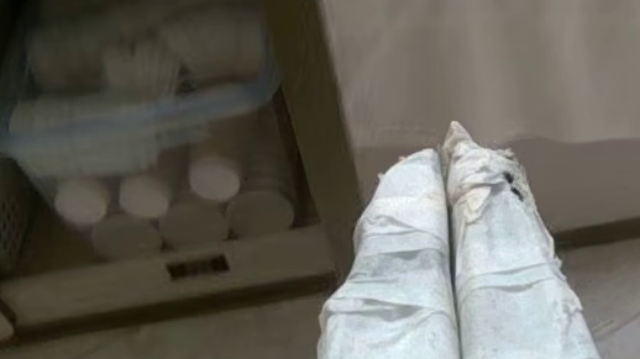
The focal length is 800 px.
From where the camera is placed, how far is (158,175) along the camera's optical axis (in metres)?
0.892

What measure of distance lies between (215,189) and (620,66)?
452 mm

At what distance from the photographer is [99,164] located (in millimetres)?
862

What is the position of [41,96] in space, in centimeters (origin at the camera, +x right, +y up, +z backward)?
(-30.2, 8.9, -88.3)

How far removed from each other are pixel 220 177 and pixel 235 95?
0.124 meters

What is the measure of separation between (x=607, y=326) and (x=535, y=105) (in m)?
0.295

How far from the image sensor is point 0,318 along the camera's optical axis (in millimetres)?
948

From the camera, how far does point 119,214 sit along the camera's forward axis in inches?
36.47

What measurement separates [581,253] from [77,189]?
604 millimetres

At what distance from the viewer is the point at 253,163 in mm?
881

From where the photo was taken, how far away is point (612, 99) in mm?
765

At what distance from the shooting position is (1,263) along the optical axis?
3.263ft

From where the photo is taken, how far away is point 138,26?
3.109 feet

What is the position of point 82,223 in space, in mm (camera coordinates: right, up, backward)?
(-275, -53, -933)

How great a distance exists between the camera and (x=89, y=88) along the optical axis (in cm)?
88.6

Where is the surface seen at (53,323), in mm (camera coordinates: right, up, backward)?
(-337, -184, -1017)

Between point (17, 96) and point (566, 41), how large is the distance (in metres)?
0.582
